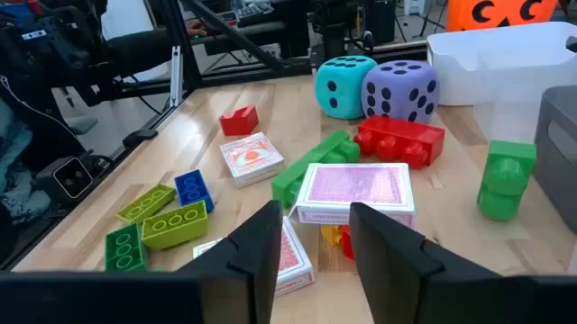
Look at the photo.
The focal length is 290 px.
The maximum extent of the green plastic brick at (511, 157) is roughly 0.07 m.
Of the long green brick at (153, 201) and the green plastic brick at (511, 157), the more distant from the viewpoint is the long green brick.
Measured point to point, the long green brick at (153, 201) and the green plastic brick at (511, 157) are 0.36 m apart.
